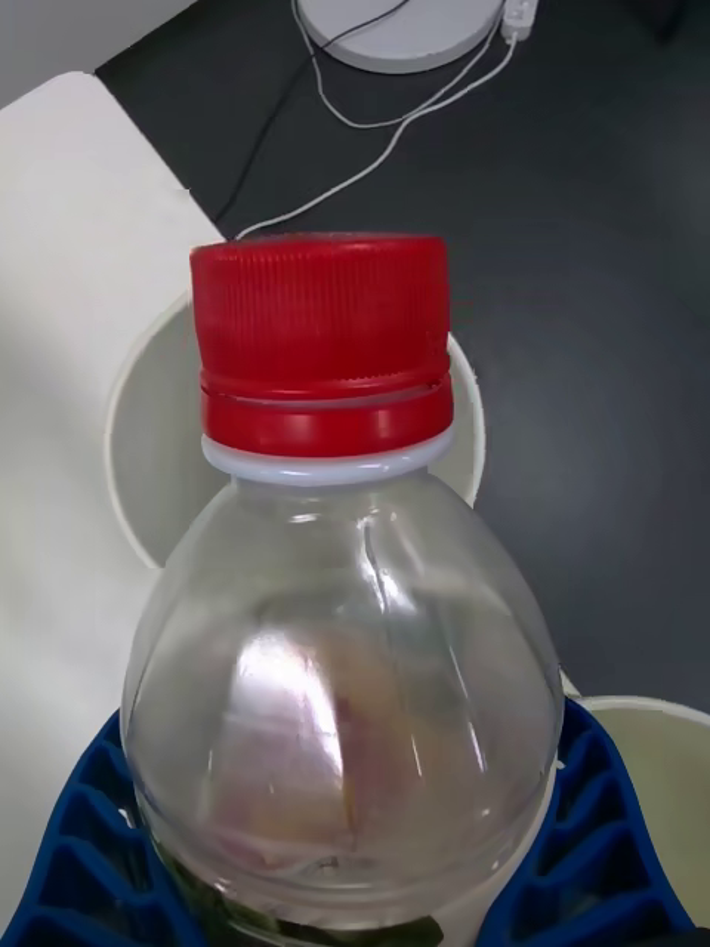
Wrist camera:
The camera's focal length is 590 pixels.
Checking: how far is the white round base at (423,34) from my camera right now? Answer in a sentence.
The white round base at (423,34) sits about 1494 mm away.
